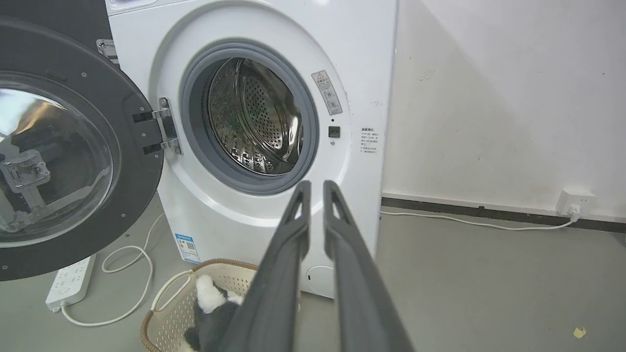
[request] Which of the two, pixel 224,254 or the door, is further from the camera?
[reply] pixel 224,254
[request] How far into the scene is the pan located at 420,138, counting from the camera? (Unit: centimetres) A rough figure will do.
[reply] I don't see a pan.
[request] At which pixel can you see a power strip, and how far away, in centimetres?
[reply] 71,280, 71 cm
